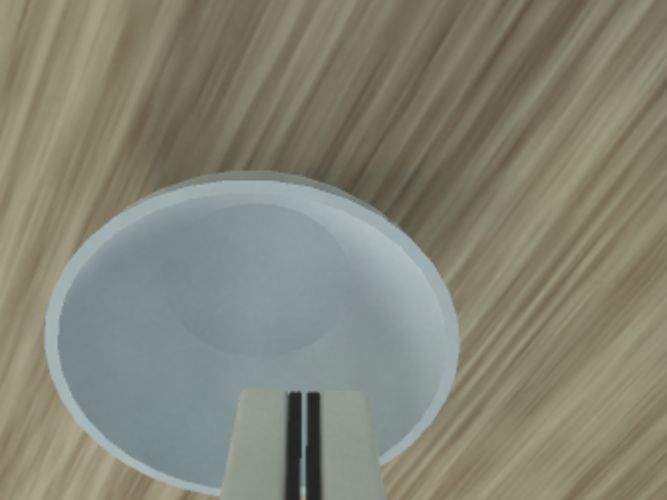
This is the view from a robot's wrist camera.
Which one is closer to the lens, pixel (195, 288) or pixel (247, 34), in this image?
A: pixel (247, 34)
B: pixel (195, 288)
A
Need the farther of the bowl at pixel (245, 320) and pixel (80, 465) from the camera.
A: pixel (80, 465)
B: the bowl at pixel (245, 320)
A
Give the depth of pixel (396, 36) relative to the camera.
A: 367 mm
B: 191 mm
B
